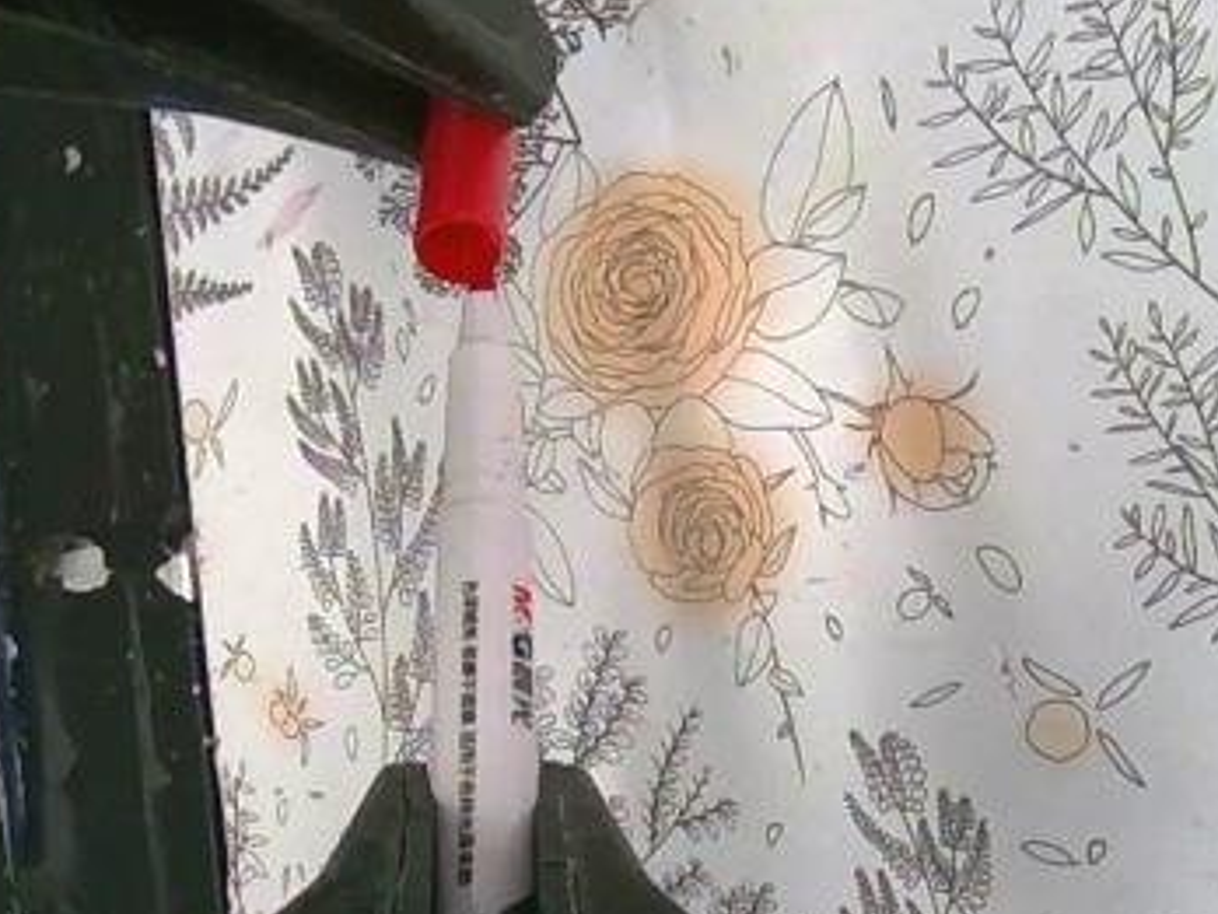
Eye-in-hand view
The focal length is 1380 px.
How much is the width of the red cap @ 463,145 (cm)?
About 1.1cm across.
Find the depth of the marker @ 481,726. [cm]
12.9cm or so.
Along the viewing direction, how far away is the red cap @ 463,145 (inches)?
It's roughly 6.6in from the lens.
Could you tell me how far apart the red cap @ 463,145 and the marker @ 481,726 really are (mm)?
Straight line: 78mm.
